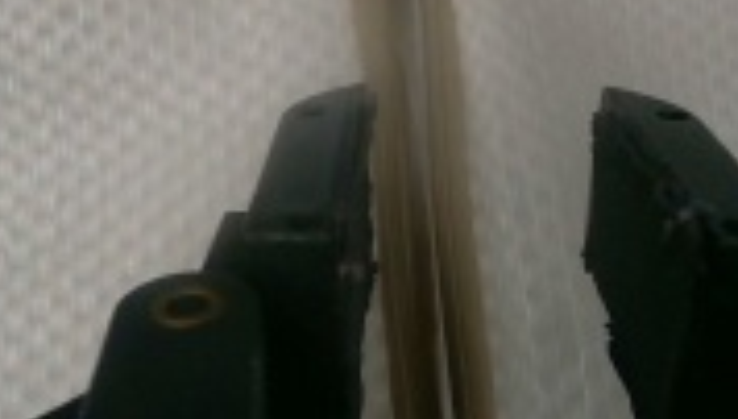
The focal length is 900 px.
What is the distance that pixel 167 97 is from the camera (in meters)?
0.142

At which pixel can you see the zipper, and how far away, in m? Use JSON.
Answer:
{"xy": [445, 126], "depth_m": 0.142}

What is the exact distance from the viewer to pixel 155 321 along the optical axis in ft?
0.235

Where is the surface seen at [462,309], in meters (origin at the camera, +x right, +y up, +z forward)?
(0.014, -0.015, 0.139)

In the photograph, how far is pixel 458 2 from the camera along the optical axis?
0.478 feet

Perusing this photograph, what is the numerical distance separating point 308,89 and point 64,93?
0.038 meters

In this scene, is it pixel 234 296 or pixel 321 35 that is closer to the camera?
pixel 234 296

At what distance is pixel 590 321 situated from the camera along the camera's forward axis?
0.462 feet

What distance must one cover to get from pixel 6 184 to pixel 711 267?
107mm

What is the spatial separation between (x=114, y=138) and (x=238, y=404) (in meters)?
0.089

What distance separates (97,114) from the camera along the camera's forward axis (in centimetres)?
14.1

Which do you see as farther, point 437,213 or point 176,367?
point 437,213

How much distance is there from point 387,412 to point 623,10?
0.076m

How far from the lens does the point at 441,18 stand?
0.475 feet

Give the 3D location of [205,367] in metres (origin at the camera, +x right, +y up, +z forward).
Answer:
(-0.012, -0.011, 0.066)

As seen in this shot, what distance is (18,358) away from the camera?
0.137m

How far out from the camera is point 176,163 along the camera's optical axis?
0.141m

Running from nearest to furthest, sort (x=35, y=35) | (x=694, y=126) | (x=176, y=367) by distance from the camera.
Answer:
(x=176, y=367) → (x=694, y=126) → (x=35, y=35)
